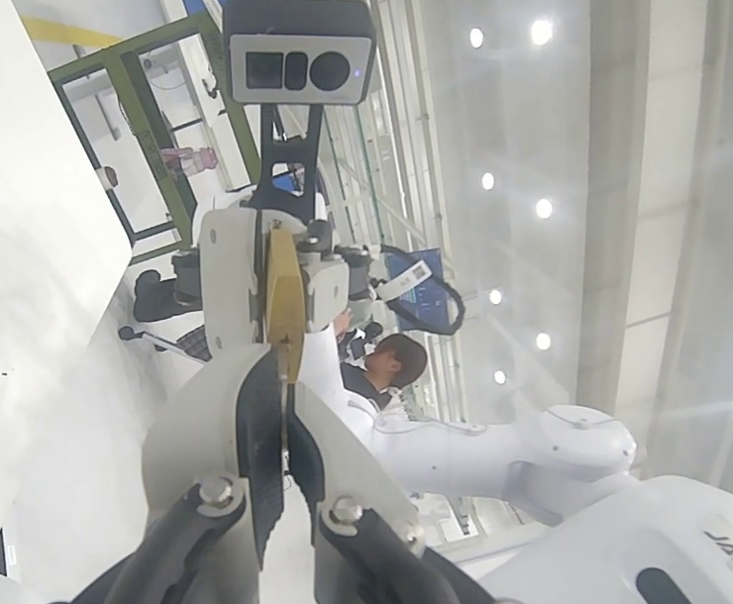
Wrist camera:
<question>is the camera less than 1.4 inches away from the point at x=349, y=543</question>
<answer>no</answer>
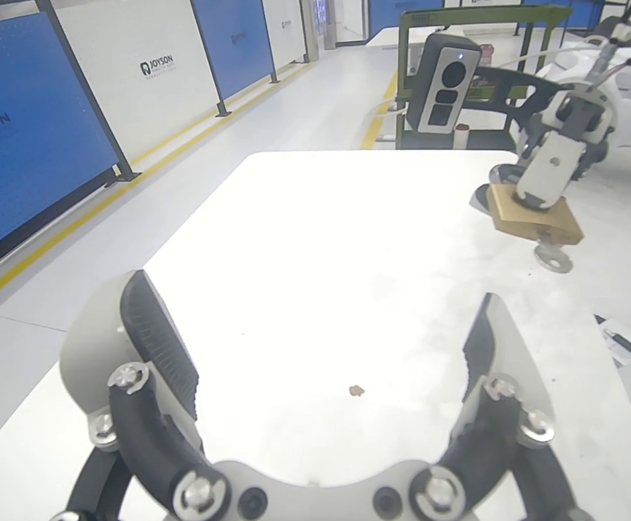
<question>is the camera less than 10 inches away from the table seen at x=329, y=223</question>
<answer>no</answer>
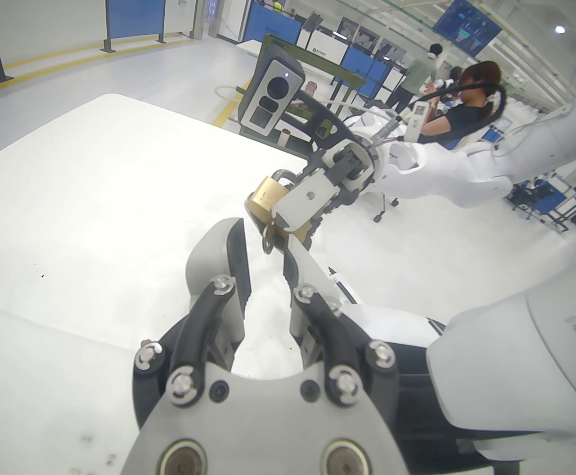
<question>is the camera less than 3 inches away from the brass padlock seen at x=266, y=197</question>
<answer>no</answer>
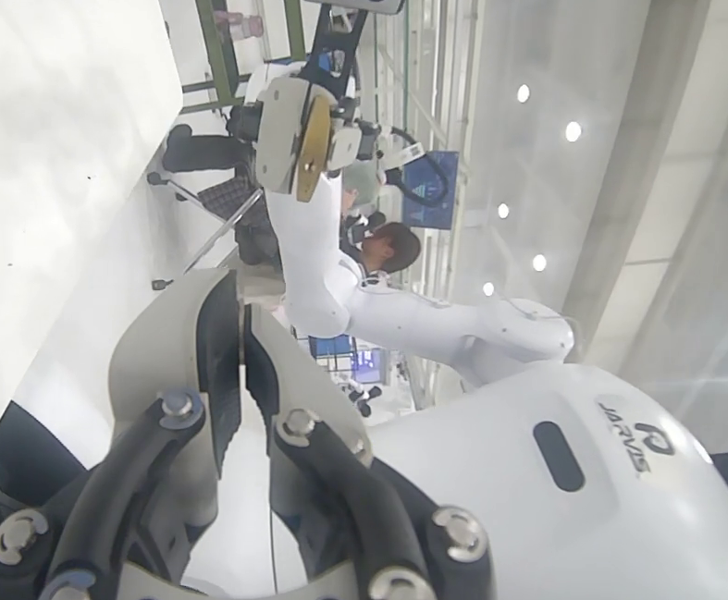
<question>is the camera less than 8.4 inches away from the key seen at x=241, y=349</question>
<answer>yes</answer>
